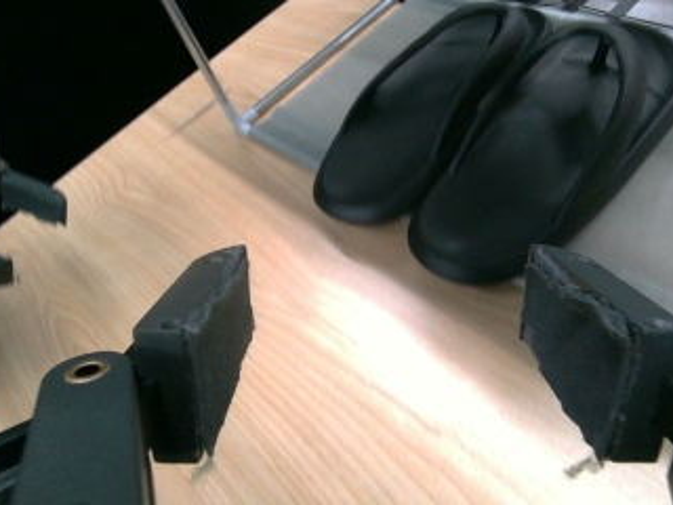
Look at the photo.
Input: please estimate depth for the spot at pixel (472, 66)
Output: 35.8 cm.
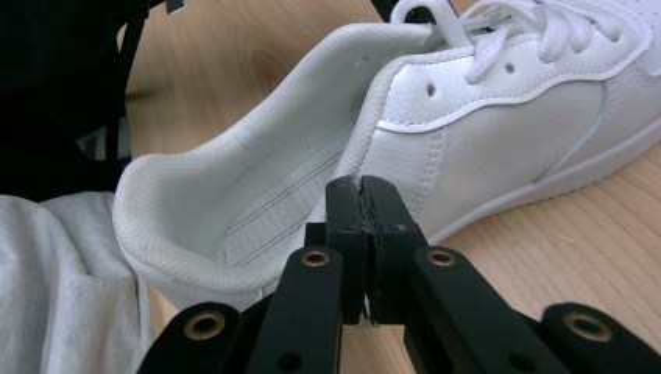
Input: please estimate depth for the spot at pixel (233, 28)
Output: 31.8 cm.
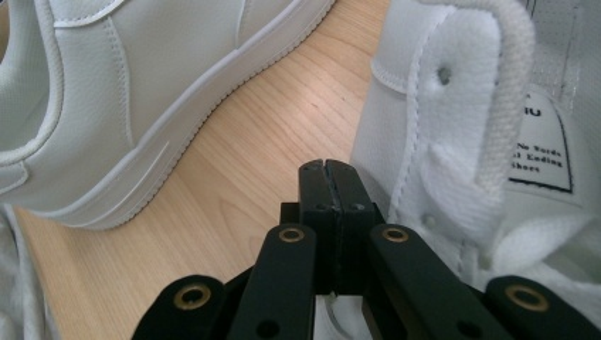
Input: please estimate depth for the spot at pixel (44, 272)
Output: 20.5 cm.
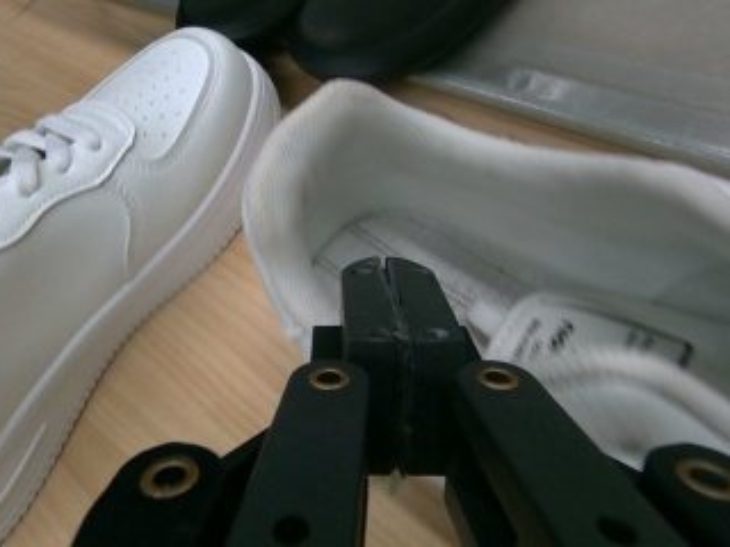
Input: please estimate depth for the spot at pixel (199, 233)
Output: 22.4 cm.
